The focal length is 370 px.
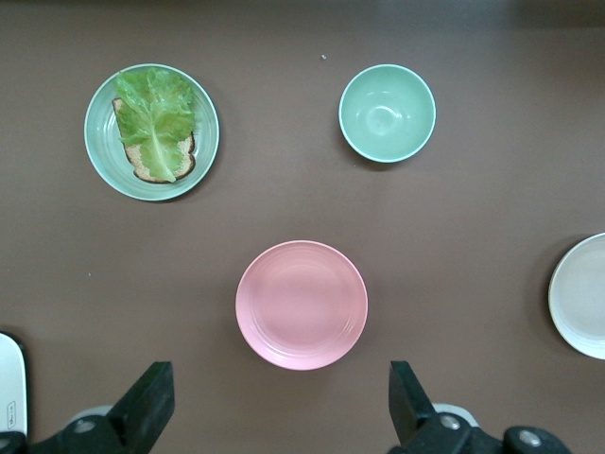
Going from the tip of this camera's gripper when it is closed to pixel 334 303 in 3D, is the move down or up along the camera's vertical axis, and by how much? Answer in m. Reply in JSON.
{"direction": "down", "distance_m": 0.050}

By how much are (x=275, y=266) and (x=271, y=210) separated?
0.087 metres

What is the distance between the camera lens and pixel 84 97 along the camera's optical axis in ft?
1.836

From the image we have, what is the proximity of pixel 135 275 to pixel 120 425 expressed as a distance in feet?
1.664

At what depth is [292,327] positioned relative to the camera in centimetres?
57.6

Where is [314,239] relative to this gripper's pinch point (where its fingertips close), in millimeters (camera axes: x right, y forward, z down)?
(24, 406, -49)

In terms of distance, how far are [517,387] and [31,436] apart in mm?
783

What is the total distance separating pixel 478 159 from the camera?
0.560 metres

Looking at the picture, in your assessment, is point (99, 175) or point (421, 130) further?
point (99, 175)

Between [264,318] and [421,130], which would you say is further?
[264,318]

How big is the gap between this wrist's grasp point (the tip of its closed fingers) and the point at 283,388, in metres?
0.460

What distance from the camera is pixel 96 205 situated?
0.568 m

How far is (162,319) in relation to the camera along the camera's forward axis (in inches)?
22.73

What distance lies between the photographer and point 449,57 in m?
0.553

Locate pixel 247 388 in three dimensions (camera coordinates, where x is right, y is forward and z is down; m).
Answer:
(-0.093, 0.583, 0.251)

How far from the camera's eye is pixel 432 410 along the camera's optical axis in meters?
0.115

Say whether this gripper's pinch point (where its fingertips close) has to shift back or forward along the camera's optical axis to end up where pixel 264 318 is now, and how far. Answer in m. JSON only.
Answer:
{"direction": "forward", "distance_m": 0.411}

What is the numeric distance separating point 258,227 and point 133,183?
20.1 centimetres

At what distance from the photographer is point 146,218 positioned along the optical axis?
56.9 centimetres

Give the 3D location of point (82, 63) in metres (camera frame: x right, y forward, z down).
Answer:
(-0.342, 0.557, -0.257)

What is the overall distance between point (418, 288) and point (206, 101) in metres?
0.431

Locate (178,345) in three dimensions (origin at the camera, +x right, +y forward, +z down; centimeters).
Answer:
(-20.2, 57.9, 18.2)

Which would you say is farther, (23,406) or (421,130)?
(23,406)

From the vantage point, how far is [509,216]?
0.564 m

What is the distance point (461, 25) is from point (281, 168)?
1.147 feet
